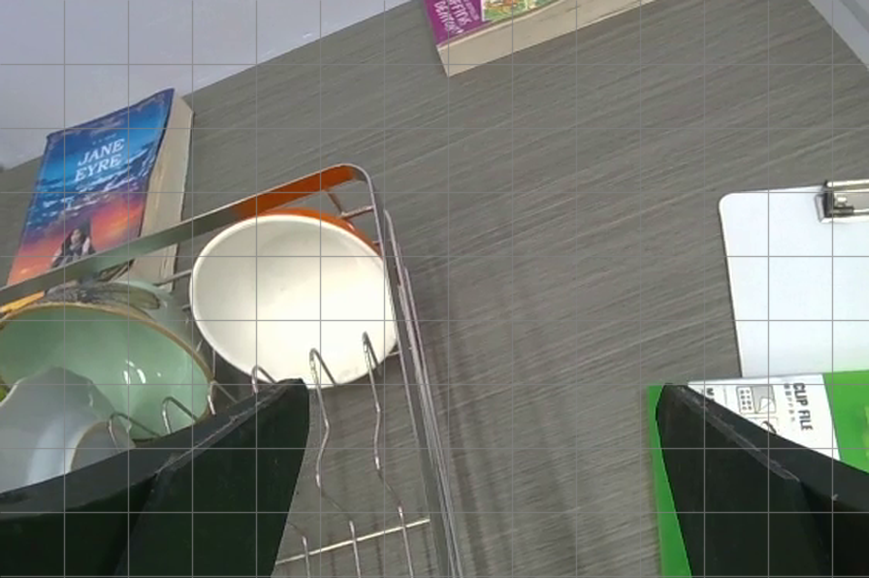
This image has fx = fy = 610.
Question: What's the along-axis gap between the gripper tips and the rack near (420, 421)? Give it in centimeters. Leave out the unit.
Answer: 6.2

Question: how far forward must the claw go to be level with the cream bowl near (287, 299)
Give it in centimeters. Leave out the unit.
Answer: 15.5

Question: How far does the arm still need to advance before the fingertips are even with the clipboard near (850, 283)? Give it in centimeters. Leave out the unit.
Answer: 16.9

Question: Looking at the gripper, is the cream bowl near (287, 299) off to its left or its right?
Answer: left

